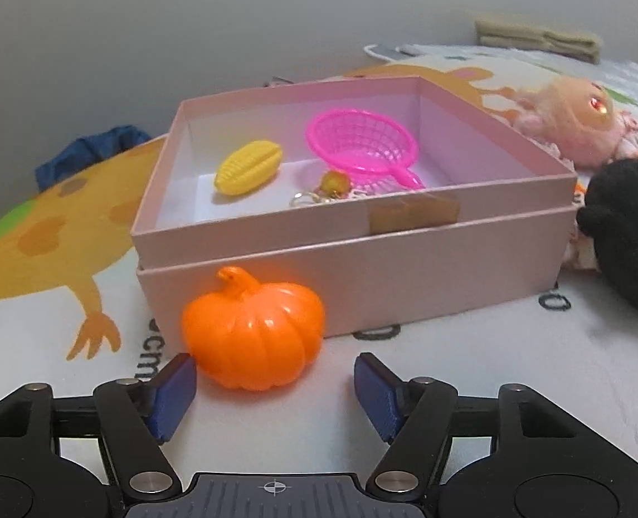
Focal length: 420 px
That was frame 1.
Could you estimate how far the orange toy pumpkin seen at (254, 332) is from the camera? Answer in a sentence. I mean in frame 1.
From where the picture was taken, the orange toy pumpkin seen at (254, 332) is about 13.8 cm away.

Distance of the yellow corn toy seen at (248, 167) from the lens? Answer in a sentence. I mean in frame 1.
The camera sees the yellow corn toy seen at (248, 167) at a depth of 28.3 cm.

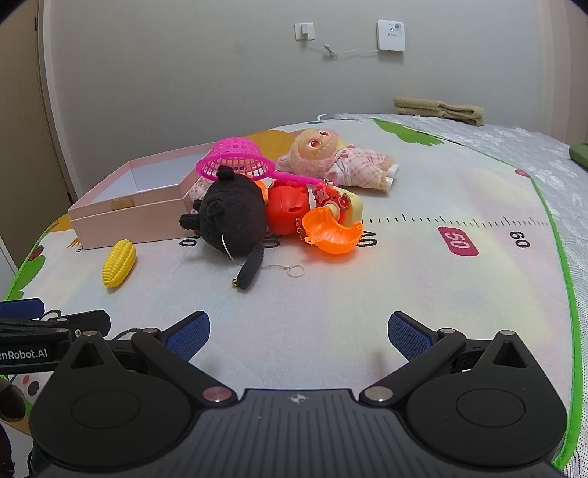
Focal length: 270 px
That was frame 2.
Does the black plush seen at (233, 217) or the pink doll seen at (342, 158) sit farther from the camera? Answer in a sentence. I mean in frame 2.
Comparing the black plush seen at (233, 217) with the pink doll seen at (342, 158), the object at greater depth is the pink doll.

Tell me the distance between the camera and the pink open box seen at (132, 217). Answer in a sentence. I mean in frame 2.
Relative to the camera, the pink open box seen at (132, 217) sits at a depth of 28.9 cm.

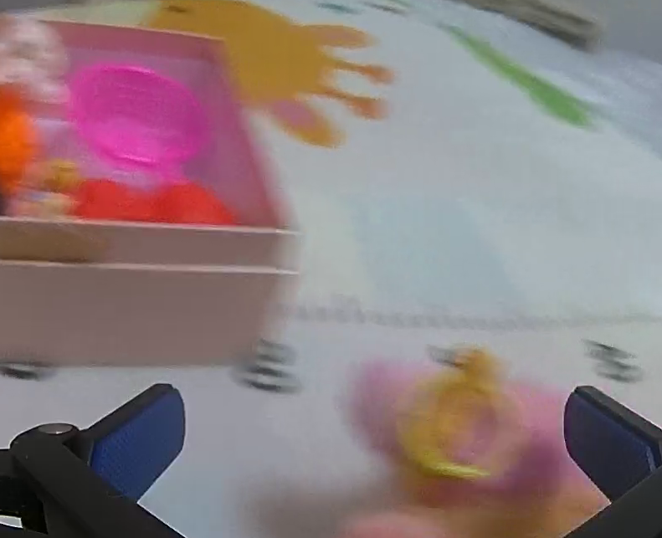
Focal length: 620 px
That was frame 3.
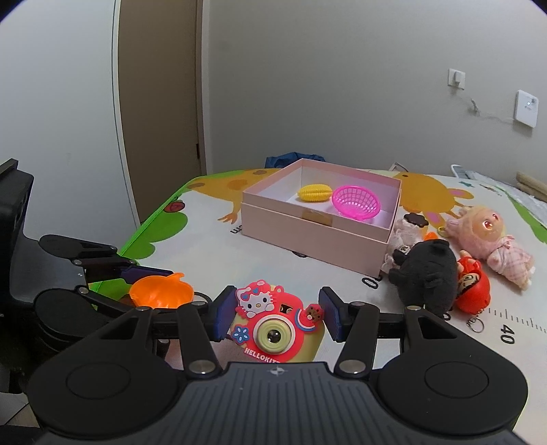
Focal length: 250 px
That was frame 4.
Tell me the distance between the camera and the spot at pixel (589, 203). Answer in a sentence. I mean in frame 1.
Along the camera's viewing axis, the spot at pixel (589, 203) is 19.1 cm out.

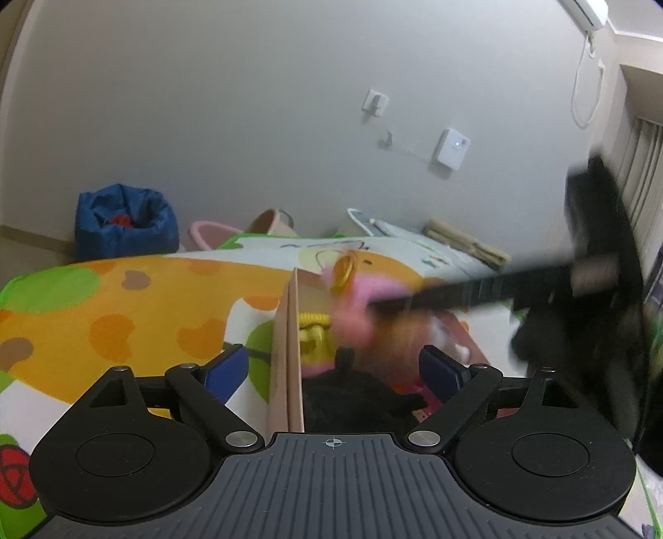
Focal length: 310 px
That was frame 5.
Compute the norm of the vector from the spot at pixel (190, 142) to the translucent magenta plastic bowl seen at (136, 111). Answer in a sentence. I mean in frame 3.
The distance of the spot at pixel (190, 142) from the translucent magenta plastic bowl seen at (136, 111) is about 3.9 cm.

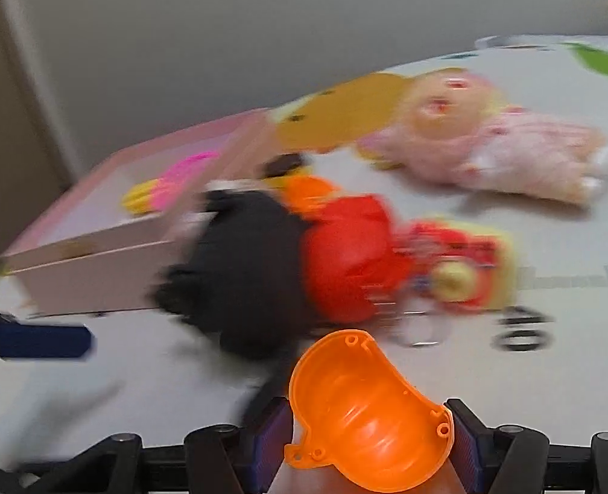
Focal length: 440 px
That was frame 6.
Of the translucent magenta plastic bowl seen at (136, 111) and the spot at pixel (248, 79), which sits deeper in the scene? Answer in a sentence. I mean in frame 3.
Of the pair the translucent magenta plastic bowl seen at (136, 111) and the spot at pixel (248, 79), the one farther out is the spot at pixel (248, 79).

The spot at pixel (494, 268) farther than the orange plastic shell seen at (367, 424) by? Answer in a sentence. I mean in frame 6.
The spot at pixel (494, 268) is more remote from the camera than the orange plastic shell seen at (367, 424) by 6.5 cm.

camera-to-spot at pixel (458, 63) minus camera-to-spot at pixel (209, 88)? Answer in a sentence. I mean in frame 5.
The difference in camera distance, the spot at pixel (458, 63) minus the spot at pixel (209, 88), is 15.2 cm.

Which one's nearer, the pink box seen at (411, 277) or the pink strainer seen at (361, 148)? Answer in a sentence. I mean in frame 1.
Between the pink box seen at (411, 277) and the pink strainer seen at (361, 148), the one closer to the camera is the pink box.

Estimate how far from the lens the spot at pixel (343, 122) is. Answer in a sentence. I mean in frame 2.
The spot at pixel (343, 122) is at a depth of 61.7 cm.

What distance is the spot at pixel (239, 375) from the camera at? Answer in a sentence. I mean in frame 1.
The distance from the camera to the spot at pixel (239, 375) is 14.2 cm.

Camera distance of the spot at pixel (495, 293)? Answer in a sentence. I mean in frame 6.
The scene depth at the spot at pixel (495, 293) is 19.4 cm.

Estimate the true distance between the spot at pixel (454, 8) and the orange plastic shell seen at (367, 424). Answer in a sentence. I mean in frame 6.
The direct distance between the spot at pixel (454, 8) and the orange plastic shell seen at (367, 424) works out to 117.6 cm.

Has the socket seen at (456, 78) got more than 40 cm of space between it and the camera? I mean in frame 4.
yes

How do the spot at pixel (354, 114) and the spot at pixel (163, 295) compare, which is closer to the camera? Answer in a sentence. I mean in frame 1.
When the spot at pixel (354, 114) and the spot at pixel (163, 295) are compared by distance to the camera, the closer is the spot at pixel (163, 295).

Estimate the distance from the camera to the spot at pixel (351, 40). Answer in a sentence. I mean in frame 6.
Looking through the camera, the spot at pixel (351, 40) is about 115.1 cm away.

